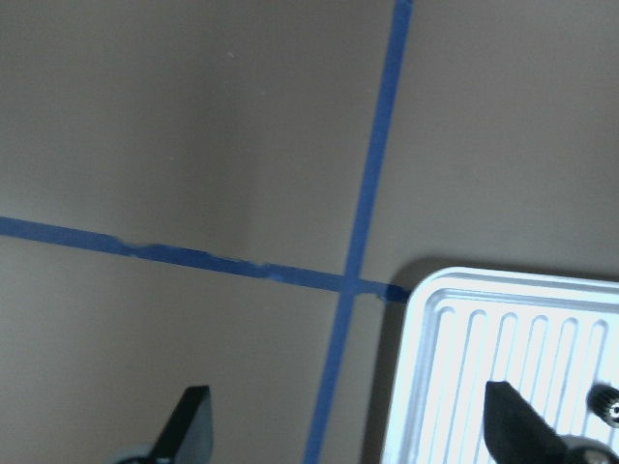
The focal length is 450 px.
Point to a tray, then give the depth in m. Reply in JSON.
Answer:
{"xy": [464, 367], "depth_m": 0.277}

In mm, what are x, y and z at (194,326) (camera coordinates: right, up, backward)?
(-68, -55, -261)

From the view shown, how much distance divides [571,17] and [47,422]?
388 mm

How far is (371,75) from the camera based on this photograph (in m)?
0.26

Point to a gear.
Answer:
[609, 398]

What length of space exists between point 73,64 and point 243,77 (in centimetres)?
9.1

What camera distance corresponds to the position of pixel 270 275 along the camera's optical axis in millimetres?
263

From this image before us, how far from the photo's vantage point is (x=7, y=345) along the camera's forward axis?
251 millimetres

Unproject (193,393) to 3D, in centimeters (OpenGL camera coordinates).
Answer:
(-3.6, -5.0, -13.8)

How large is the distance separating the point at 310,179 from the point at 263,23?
9.0 centimetres

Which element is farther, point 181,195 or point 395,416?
point 395,416

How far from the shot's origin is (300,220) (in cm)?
26.1

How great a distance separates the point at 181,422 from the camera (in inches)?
4.76

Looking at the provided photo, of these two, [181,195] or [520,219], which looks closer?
[181,195]

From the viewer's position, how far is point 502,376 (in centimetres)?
28.0

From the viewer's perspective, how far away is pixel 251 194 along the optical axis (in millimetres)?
257

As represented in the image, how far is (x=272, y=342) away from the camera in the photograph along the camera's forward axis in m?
0.27

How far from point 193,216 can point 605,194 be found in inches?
9.92
